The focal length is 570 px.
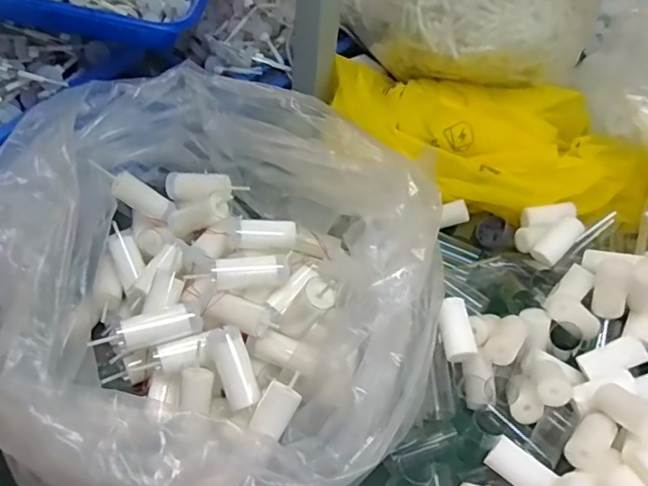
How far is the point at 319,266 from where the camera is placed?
396 mm

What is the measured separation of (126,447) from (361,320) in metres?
0.141

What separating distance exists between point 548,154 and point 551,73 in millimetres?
101

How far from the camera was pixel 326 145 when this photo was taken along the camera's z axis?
0.389 meters

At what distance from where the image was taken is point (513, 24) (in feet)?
1.598

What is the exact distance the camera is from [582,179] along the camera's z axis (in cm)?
49.8

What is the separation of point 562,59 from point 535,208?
0.508 feet

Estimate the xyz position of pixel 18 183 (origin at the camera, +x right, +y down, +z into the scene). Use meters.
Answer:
(-0.192, -0.037, 0.346)

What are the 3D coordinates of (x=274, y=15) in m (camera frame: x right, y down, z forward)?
(-0.056, -0.245, 0.626)

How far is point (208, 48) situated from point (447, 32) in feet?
0.824

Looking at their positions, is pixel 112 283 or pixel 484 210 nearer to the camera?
pixel 112 283

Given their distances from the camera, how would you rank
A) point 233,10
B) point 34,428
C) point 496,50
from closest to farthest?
point 34,428 < point 496,50 < point 233,10

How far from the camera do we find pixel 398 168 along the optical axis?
1.146 ft

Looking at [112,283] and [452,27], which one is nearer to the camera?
[112,283]

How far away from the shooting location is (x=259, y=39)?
61.2 cm

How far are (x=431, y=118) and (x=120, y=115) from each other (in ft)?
0.841

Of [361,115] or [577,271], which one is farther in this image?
[361,115]

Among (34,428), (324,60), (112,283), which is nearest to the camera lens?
(34,428)

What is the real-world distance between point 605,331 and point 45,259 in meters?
0.386

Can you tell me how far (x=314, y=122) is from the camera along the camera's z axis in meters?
0.395

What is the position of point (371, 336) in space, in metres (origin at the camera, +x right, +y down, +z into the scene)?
(0.026, 0.053, 0.316)

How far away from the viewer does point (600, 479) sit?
33.2cm

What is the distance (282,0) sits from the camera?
628 mm
